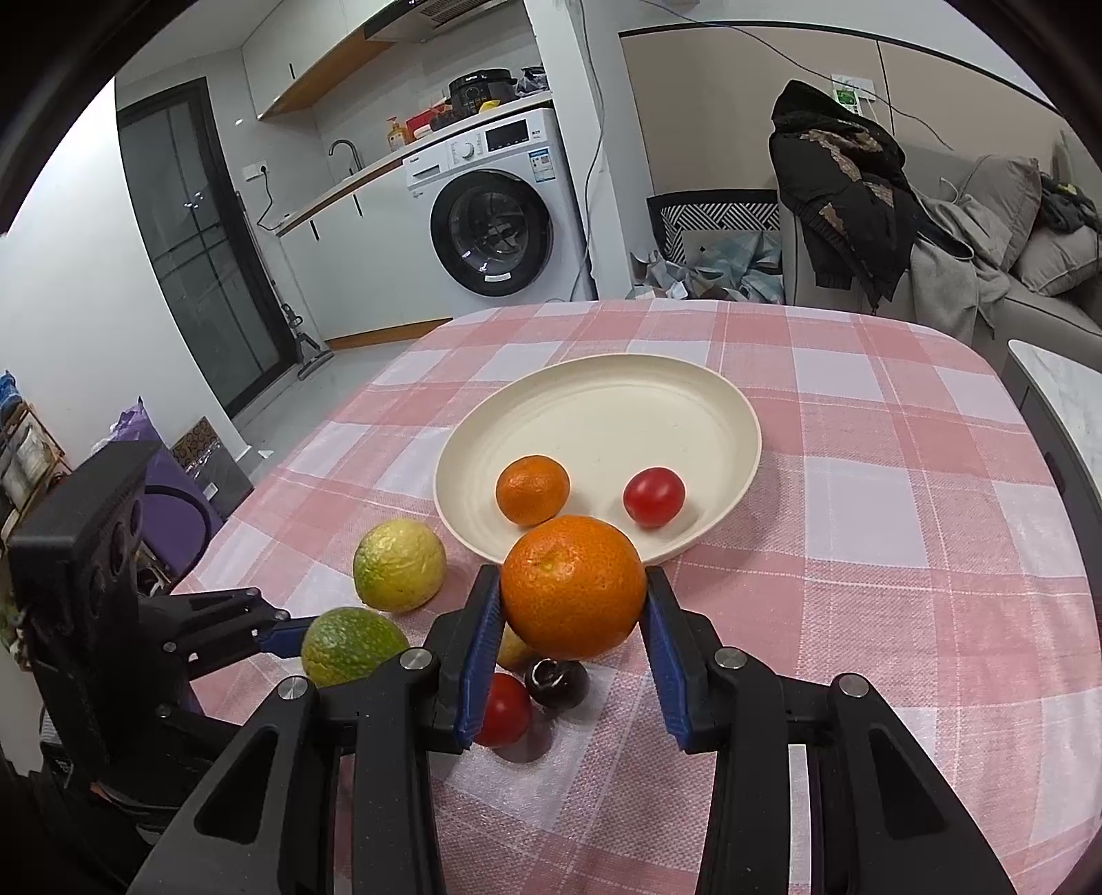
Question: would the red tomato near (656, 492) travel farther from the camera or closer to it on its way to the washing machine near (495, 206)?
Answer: farther

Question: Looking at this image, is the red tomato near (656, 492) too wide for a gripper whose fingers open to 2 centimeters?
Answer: yes

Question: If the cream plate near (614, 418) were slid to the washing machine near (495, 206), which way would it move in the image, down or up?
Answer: up

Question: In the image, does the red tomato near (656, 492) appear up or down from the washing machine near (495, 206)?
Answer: down

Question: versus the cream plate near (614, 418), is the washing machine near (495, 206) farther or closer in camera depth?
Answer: farther

